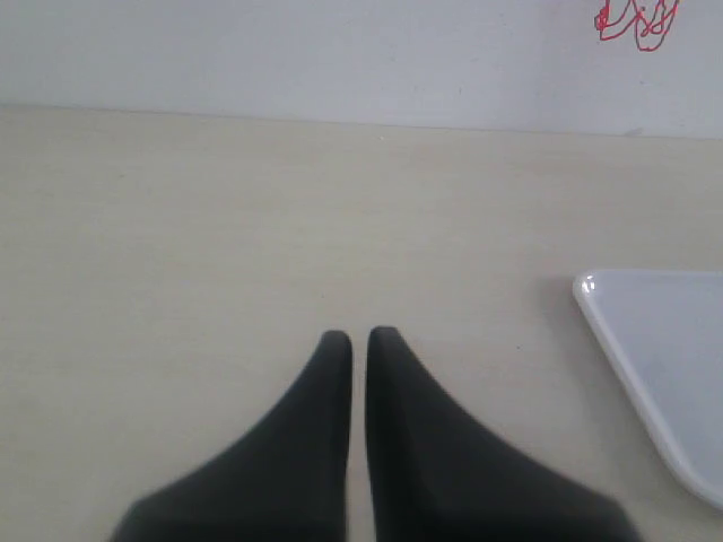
(1) Locate the white rectangular tray and estimate the distance from the camera (meters). Not visible? Then just say "n/a".
Solution: (660,373), 0.364 m
